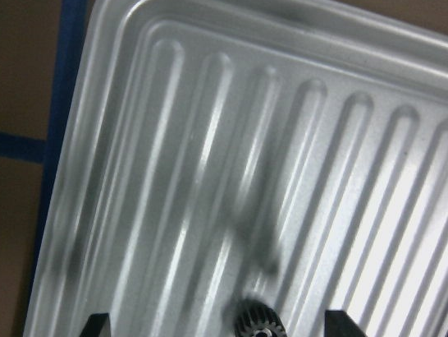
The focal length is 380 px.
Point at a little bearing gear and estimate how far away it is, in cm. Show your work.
Position in the image: (261, 334)
Opposite edges: (235, 331), (285, 331)
Size in the image = 285 - 235 = 50 px
Real size ~ 2.1 cm
Depth = focal length * real size / size in the image = 380 * 2.1 / 50 = 16.0 cm
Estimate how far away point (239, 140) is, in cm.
15.6
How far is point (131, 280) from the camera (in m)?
0.167
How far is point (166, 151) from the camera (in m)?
0.156
